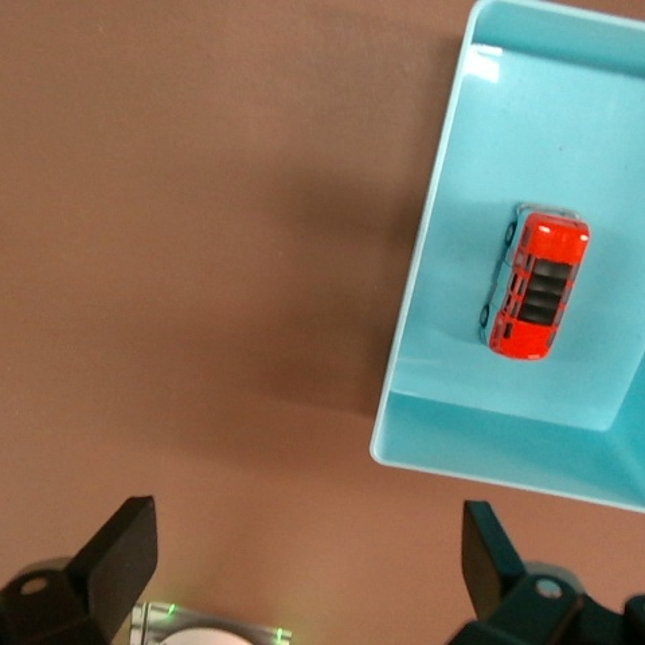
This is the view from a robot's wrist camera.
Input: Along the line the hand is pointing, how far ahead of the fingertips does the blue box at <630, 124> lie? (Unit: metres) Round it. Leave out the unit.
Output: 0.25
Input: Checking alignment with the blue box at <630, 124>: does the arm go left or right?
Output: right
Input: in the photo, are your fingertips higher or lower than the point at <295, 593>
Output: higher
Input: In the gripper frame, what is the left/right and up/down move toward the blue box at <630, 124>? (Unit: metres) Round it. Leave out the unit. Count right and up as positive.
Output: 0.23, 0.18
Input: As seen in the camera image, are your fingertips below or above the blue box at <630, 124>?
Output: below
